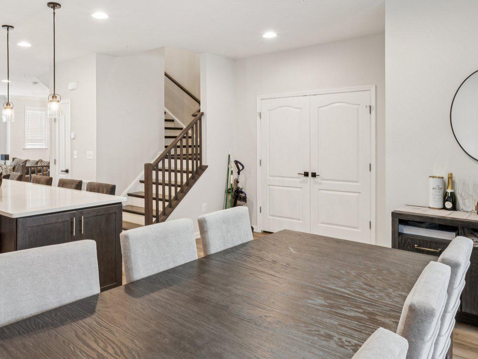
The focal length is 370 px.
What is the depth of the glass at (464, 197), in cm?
306.7
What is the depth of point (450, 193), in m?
3.131
